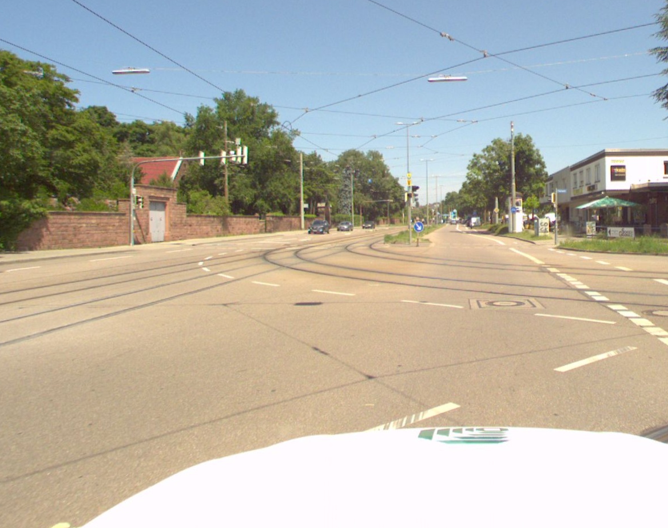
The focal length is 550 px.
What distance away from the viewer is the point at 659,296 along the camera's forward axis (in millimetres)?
9507

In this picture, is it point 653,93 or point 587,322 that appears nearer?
point 587,322

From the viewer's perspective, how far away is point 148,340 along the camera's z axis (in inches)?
297

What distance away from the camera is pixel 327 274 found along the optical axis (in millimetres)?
15862

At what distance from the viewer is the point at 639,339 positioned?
6091 millimetres

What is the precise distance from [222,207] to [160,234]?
1015 cm

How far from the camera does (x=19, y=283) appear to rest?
16.3 metres

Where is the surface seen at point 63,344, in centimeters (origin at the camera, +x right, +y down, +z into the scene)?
(-306, 90, 758)

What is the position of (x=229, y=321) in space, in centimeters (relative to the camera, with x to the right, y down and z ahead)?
(-137, 79, 851)

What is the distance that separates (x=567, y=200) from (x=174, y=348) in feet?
186

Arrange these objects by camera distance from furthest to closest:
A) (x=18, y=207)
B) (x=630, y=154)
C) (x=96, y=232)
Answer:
1. (x=630, y=154)
2. (x=96, y=232)
3. (x=18, y=207)

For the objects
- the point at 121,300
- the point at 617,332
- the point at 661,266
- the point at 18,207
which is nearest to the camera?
the point at 617,332

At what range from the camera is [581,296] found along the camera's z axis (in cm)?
1005

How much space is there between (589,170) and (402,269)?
3771cm

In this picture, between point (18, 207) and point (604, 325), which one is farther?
point (18, 207)

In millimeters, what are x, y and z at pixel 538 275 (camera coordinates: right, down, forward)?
(5359, 330, 13713)

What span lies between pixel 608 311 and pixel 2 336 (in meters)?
8.50

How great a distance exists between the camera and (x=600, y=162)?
42.5 m

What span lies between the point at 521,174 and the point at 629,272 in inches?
1786

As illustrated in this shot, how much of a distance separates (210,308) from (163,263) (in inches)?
504

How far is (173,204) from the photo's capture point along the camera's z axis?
44.4 metres

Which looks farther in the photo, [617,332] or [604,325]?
[604,325]

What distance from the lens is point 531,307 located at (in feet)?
28.4
